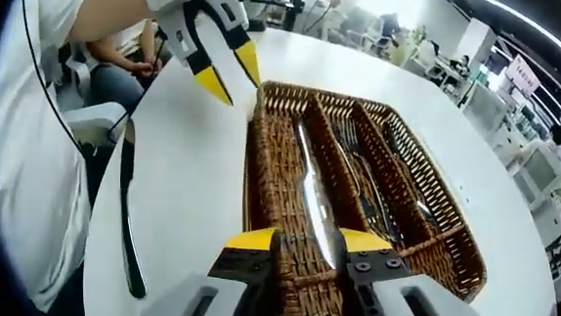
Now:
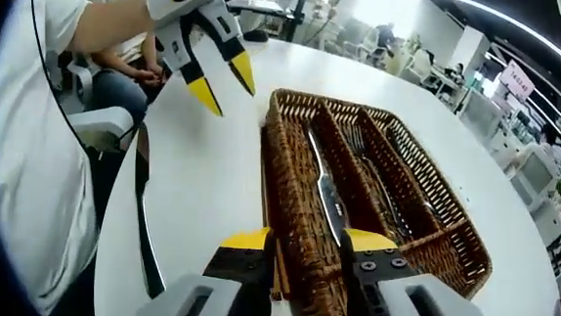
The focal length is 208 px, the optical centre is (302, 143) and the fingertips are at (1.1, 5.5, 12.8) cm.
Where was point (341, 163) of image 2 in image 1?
[330, 161]
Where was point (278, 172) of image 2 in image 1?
[259, 172]
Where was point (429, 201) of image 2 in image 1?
[425, 202]
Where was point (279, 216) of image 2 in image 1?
[259, 219]
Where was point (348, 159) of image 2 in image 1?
[336, 157]
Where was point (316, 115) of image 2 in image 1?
[307, 109]
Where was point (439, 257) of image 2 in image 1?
[431, 264]
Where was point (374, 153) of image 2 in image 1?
[368, 149]
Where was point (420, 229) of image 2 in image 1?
[413, 234]
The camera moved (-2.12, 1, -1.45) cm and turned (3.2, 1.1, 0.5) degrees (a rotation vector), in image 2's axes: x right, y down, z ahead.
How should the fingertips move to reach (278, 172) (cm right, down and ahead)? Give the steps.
Match in image 1: (259, 172)
Lens distortion: small
Without the rotation = (259, 172) rotated by (-3.2, -1.1, -0.5) degrees = (255, 184)
Shift in x = 255 - 278 = -23 px
Pixels from centre = 255 - 302 = -47 px
Depth = (focal length * move right - pixels from centre * move ahead) / shift = (208 * (-2.12) - (-47) * (-1.45)) / (-23) = (-440.96 - 68.15) / (-23) = -509.11 / (-23) = 22.1 cm
Right of the camera: about -2.7 cm
Down from the camera: about 3.1 cm
From the fingertips = (right, down, depth) - fingertips = (-2.7, 3.1, 22.1) - (1.1, 5.5, 12.8) = (-3.8, -2.4, 9.3) cm
Between the fingers? no
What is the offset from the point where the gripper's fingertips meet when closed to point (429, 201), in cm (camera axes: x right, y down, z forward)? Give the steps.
Match in image 1: (425, 202)
Lens distortion: too large to triangulate
Depth by eye: about 28.4 cm
Right of the camera: about 20.6 cm
Down from the camera: about 9.3 cm
From the fingertips = (right, down, depth) - fingertips = (20.6, 9.3, 28.4) - (1.1, 5.5, 12.8) = (19.5, 3.8, 15.6) cm
Between the fingers? no
